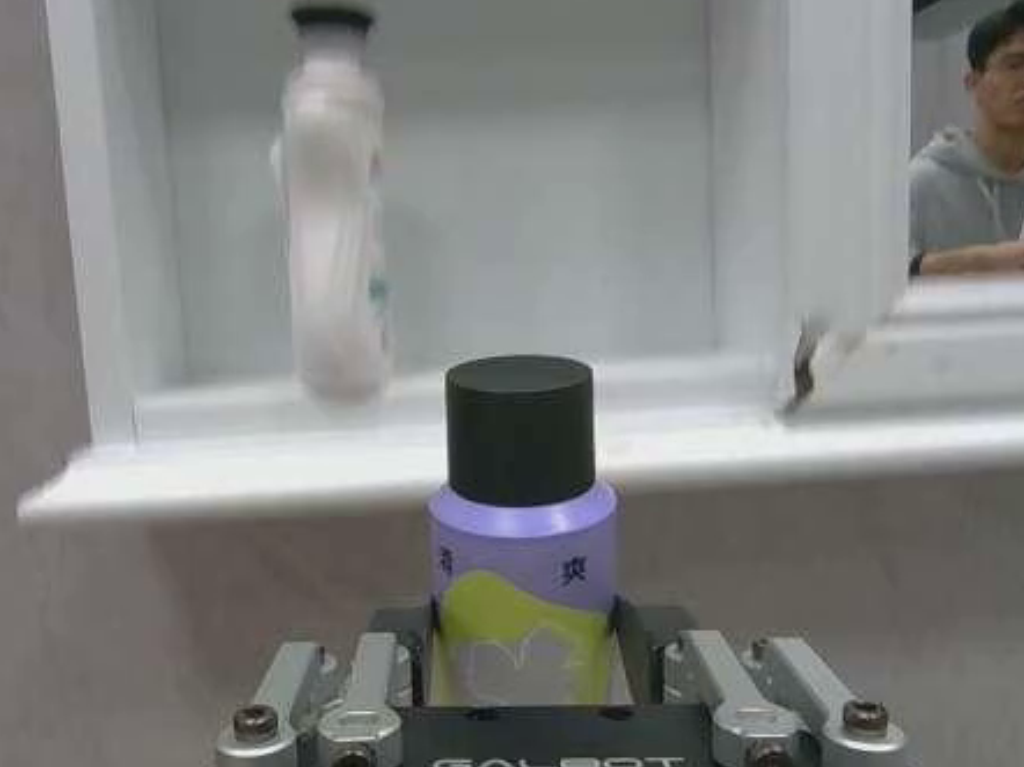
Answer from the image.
The maximum extent of the white bottle is roughly 15.1 cm.
Edge to edge, the white bottle spans 3.8 cm.
The white bottle appears at a camera distance of 34.8 cm.
